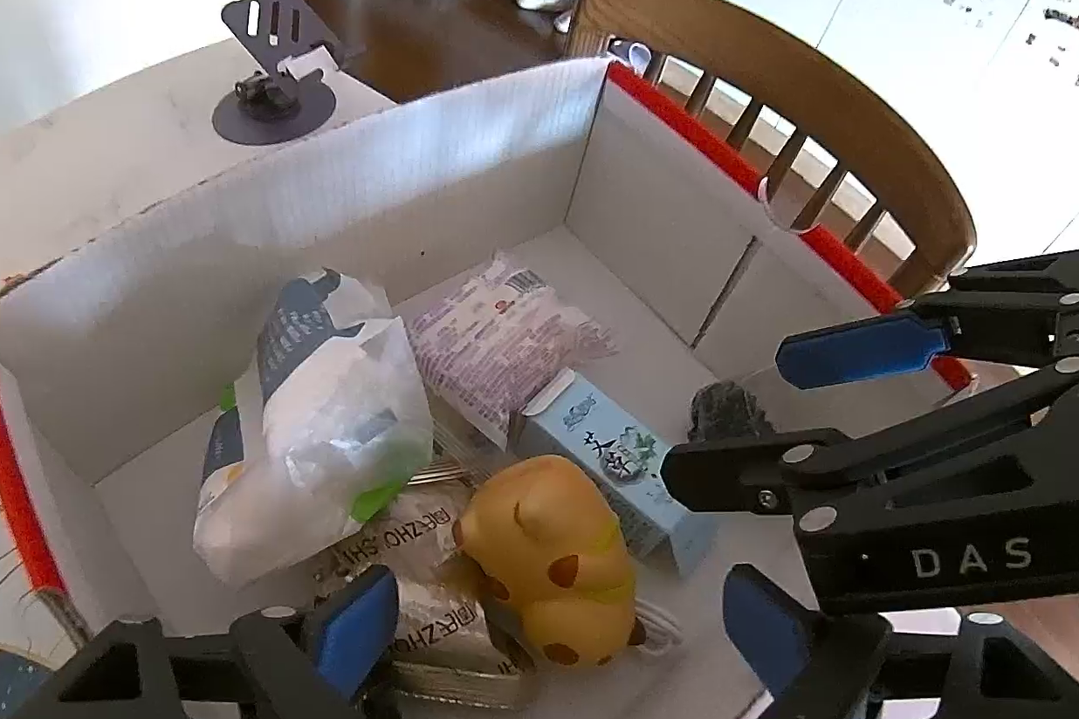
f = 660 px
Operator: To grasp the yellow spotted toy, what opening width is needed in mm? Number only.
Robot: 45
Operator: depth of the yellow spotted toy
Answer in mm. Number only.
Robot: 194
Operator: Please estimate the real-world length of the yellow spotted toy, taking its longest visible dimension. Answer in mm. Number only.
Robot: 71
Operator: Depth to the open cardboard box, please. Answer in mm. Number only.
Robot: 244
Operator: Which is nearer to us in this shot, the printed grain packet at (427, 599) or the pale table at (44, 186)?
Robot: printed grain packet
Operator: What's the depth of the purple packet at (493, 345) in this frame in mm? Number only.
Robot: 244
